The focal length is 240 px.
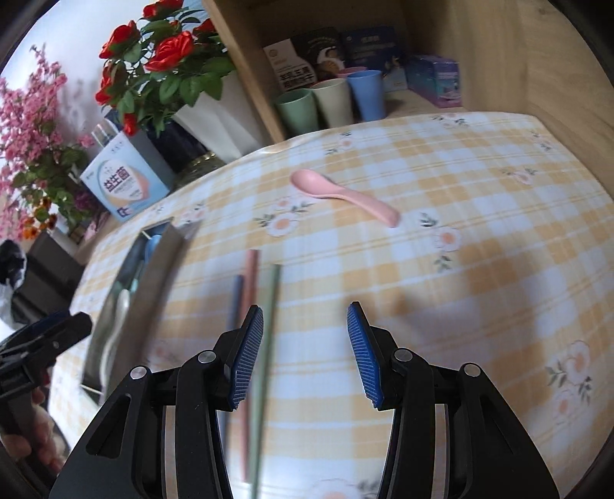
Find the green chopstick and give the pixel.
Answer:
(268, 345)

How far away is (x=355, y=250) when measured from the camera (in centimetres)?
21.3

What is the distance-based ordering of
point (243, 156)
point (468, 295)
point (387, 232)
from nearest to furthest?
point (468, 295) → point (387, 232) → point (243, 156)

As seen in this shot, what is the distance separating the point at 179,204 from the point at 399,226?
0.401 meters

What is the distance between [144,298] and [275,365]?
0.193m

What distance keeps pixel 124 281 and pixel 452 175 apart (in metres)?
0.473

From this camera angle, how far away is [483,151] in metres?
0.234

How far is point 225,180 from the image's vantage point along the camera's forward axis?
38.9cm

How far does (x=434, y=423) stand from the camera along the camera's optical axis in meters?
0.045

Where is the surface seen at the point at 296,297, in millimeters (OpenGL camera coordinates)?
(-6, -37, -204)

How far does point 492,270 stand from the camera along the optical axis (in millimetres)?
151

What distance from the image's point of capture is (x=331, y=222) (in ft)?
0.805

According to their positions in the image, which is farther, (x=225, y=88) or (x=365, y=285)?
(x=225, y=88)

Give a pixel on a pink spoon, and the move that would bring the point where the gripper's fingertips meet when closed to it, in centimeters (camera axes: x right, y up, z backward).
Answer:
(338,194), offset (3.7, 10.1, -11.6)

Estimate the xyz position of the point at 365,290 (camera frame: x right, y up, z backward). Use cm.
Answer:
(5.1, -2.9, -18.6)

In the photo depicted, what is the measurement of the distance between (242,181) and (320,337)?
0.947 feet

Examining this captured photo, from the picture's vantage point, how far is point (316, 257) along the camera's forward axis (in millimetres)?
224

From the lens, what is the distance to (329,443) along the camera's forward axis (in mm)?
122

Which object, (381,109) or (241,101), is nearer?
(241,101)
